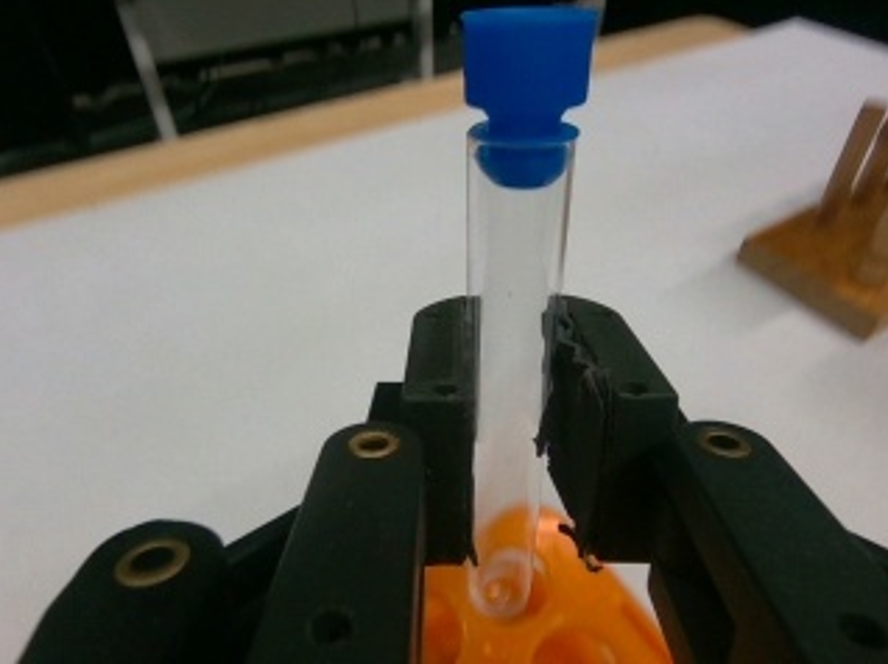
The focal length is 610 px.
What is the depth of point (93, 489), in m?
0.20
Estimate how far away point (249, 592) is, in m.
0.07
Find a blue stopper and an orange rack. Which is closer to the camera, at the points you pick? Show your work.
Blue stopper: pixel (529, 82), depth ≈ 6.2 cm
Orange rack: pixel (534, 609), depth ≈ 12.7 cm
Compare the depths: 6.2 < 12.7
Closer to the camera: blue stopper
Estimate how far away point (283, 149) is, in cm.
41.0
